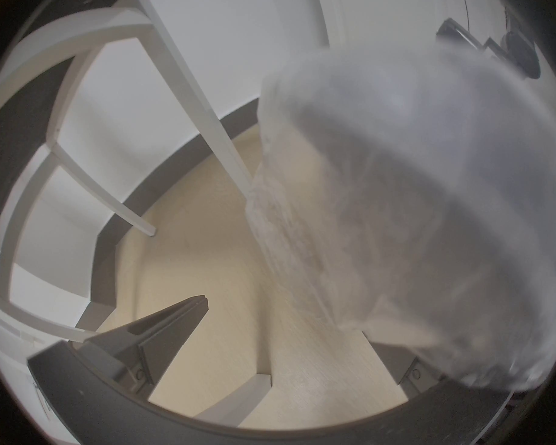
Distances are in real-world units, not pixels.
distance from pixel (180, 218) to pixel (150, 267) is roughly 16.7 centimeters
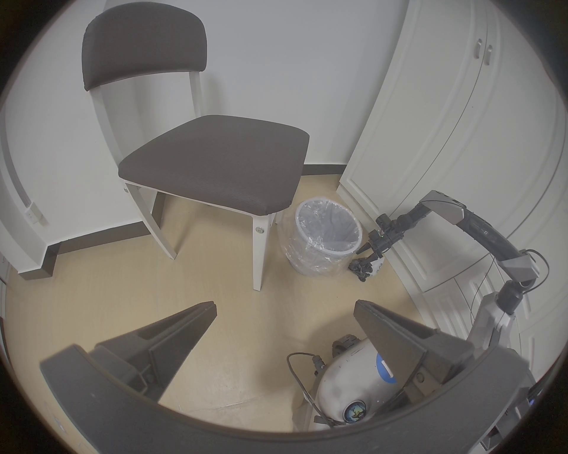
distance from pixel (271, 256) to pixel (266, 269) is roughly 6.4 centimeters
